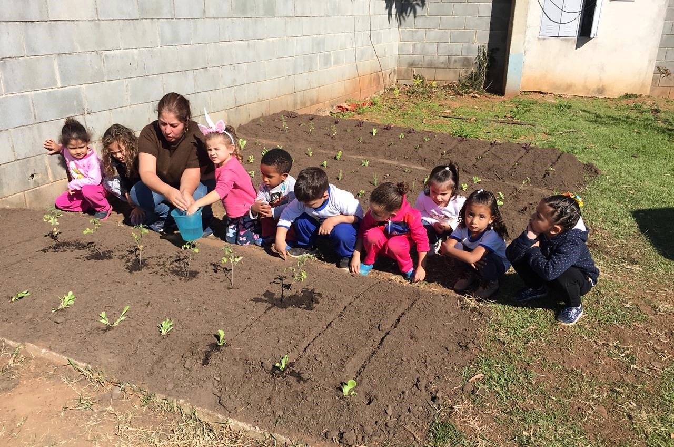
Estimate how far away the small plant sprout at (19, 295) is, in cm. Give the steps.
Edge pixels: (10, 300), (29, 291)
Physical span ≈ 14.2 cm
Span in pixels = √((29 − 10)² + (300 − 291)²) = 21 px
Focal length ≈ 530 px
Depth = focal length × physical span ÷ span in pixels = 530 × 14.2 ÷ 21 = 358.4 cm
